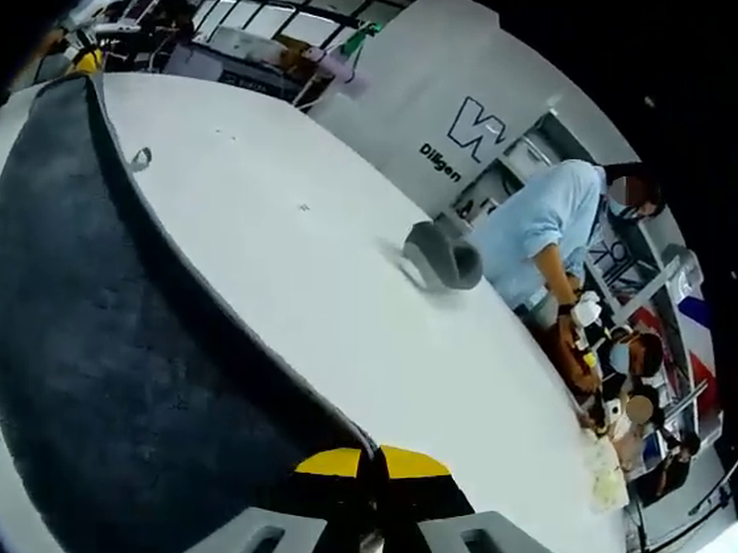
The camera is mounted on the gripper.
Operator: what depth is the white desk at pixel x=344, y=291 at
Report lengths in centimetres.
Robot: 29.0 centimetres.
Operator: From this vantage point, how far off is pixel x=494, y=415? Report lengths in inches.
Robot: 12.2 inches.
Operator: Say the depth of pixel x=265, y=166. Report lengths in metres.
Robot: 0.385 metres.
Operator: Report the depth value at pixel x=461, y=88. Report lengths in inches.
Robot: 78.3 inches.
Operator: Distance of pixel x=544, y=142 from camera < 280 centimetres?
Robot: Yes.
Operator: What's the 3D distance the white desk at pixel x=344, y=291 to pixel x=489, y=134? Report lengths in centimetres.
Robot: 245.7 centimetres.
